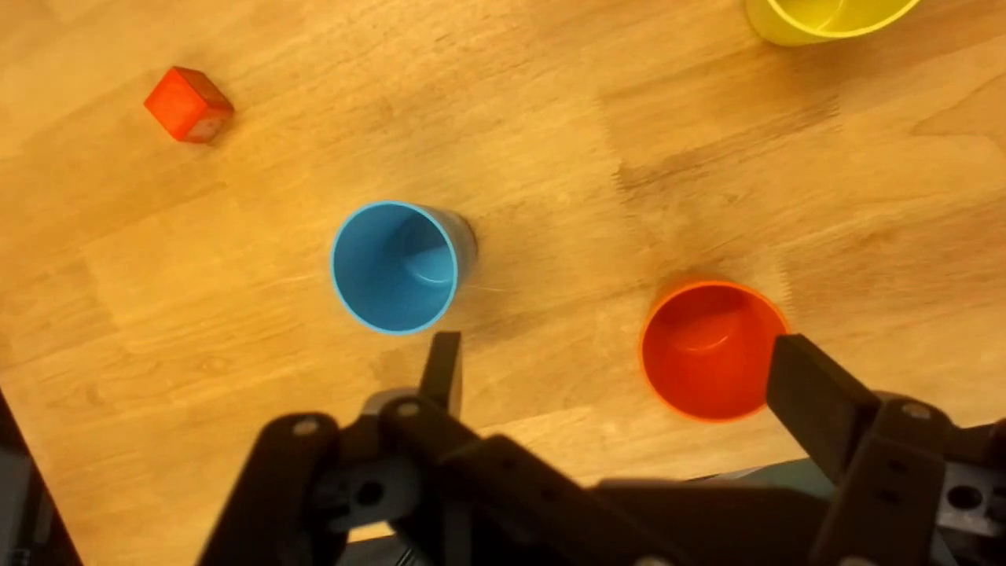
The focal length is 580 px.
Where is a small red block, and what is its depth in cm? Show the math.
Position in the image: (185, 106)
Endpoints: (164, 130), (212, 82)
Apparent size = sqrt((212 - 164)^2 + (130 - 82)^2) = 68 px
Actual size ≈ 4.7 cm
Distance from the camera = focal length * actual size / apparent size = 580 * 4.7 / 68 = 40.1 cm
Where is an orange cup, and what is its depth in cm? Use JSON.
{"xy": [706, 358], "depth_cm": 37.6}
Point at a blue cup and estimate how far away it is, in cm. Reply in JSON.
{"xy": [392, 271], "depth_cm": 39.3}
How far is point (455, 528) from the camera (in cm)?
9.7
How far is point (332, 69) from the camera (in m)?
0.395
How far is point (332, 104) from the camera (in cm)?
40.1
